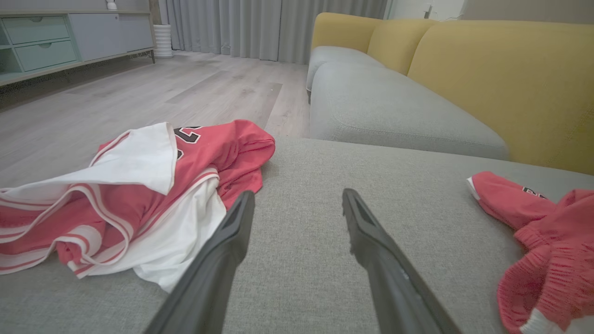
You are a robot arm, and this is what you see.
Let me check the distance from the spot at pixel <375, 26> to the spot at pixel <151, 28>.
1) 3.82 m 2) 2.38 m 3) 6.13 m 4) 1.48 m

2)

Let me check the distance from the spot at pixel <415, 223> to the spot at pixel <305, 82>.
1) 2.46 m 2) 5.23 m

1)

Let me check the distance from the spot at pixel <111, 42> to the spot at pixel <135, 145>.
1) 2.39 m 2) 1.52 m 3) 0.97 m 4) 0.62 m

1)

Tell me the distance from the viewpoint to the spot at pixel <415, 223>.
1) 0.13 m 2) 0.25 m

2)

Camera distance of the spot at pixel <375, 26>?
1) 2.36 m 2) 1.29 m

1)

